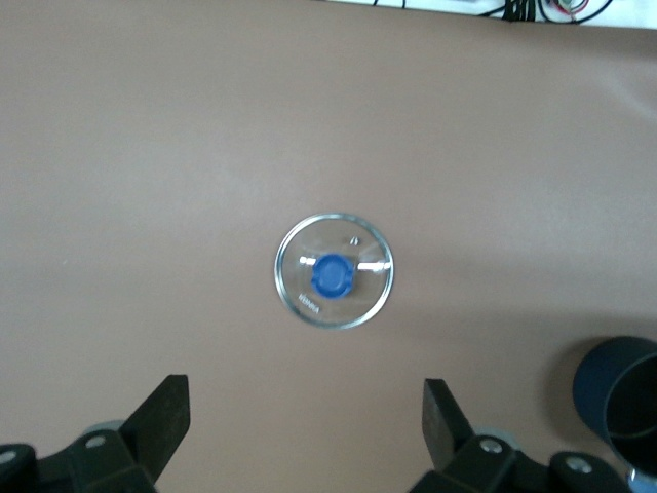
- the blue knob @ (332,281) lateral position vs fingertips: Right 10mm.
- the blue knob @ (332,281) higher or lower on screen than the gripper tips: Higher.
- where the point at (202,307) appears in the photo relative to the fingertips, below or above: Above.
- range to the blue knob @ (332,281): 532mm.
